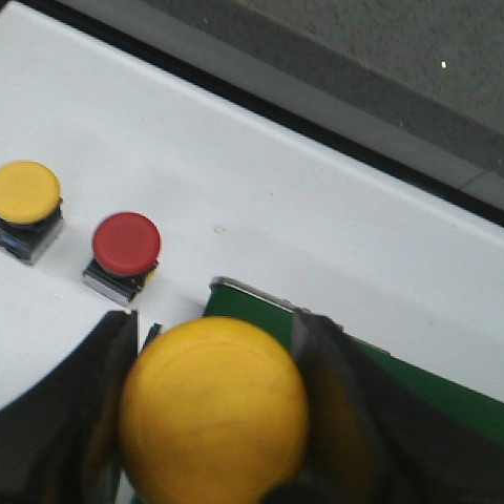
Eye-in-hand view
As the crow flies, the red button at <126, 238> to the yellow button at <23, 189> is 6.1 cm.
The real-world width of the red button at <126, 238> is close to 3.6 cm.
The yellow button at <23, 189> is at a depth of 27.9 cm.
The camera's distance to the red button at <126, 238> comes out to 28.3 cm.
